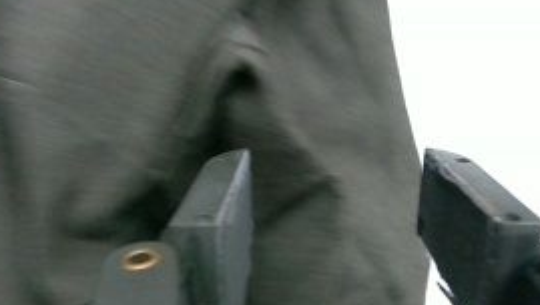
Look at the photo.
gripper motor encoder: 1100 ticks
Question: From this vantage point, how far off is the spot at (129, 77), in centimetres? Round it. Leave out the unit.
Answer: 16

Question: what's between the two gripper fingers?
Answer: a piece of wrinkled fabric is between the gripper fingers.

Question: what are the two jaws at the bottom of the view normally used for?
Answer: gripping and holding things

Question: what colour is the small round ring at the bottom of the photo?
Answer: the ring is a brassy gold colour.

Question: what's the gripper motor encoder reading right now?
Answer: the gripper motor encoder reads 1100 ticks.

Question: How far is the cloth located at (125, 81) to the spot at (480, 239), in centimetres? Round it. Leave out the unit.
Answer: 13

